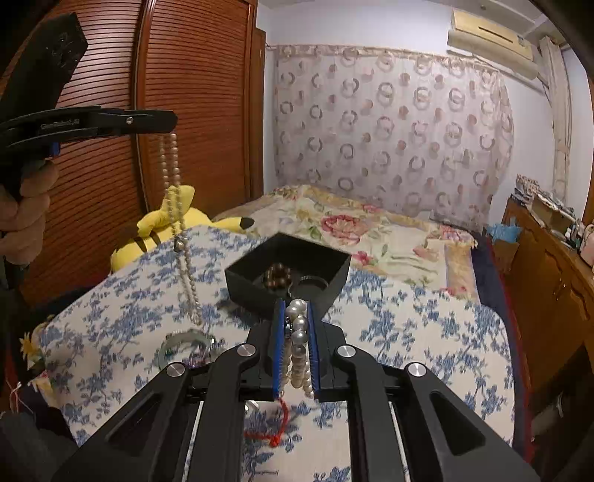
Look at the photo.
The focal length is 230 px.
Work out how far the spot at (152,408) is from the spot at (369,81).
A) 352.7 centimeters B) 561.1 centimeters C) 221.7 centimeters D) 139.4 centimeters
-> C) 221.7 centimeters
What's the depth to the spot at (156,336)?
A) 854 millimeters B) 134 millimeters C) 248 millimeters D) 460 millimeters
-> C) 248 millimeters
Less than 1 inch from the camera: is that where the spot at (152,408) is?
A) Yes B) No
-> B) No
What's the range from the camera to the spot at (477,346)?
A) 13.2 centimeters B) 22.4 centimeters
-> B) 22.4 centimeters
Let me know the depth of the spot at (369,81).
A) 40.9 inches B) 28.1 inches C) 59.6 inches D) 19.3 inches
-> C) 59.6 inches
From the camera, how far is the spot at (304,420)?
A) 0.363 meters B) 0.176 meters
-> B) 0.176 meters
